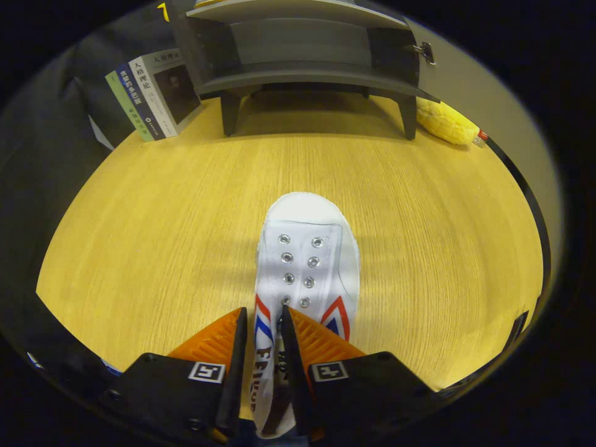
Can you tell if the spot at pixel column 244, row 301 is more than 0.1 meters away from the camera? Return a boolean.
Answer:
True
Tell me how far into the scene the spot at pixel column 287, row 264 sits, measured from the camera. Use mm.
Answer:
Maybe 140 millimeters.
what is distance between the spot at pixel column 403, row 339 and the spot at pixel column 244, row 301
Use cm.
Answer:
Best guess: 15.0 centimeters.
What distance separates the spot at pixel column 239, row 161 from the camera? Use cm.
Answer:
It's roughly 25.1 centimeters from the lens.
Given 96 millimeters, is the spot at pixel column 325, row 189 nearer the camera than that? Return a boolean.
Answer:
False
